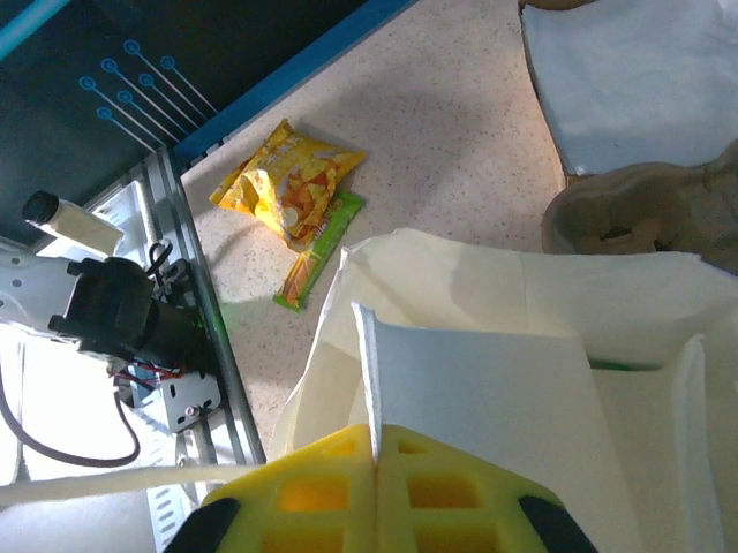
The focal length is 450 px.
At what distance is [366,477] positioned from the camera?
6.9cm

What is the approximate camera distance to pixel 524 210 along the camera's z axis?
41.1 cm

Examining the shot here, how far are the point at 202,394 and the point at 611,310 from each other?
42.5cm

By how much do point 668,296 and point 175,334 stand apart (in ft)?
1.439

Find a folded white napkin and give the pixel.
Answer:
(496, 393)

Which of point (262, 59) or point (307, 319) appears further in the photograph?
point (262, 59)

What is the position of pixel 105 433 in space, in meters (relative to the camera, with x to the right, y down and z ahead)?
(-0.300, 0.173, 0.506)

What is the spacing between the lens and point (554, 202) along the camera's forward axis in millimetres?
322

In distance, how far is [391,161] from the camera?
0.489 m

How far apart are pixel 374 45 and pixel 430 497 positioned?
59.5 centimetres

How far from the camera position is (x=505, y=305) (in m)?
0.148

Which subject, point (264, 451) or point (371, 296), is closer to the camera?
point (371, 296)

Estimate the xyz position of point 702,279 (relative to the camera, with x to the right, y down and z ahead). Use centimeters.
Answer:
(7.8, 0.0, 10.5)

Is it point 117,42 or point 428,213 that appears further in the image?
point 117,42

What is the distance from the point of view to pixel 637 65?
38.1cm

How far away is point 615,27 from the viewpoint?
401mm

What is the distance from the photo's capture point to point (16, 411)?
1.876ft

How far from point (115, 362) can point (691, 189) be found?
1.636 ft

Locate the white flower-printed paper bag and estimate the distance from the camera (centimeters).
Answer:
(486,277), 14.0 centimeters
